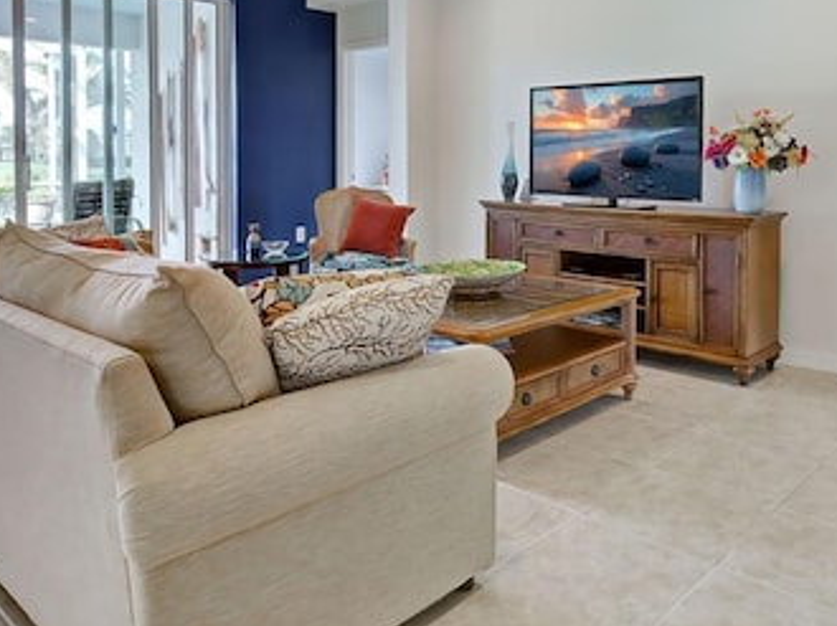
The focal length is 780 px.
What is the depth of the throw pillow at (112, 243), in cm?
344.7
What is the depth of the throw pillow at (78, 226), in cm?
344.5
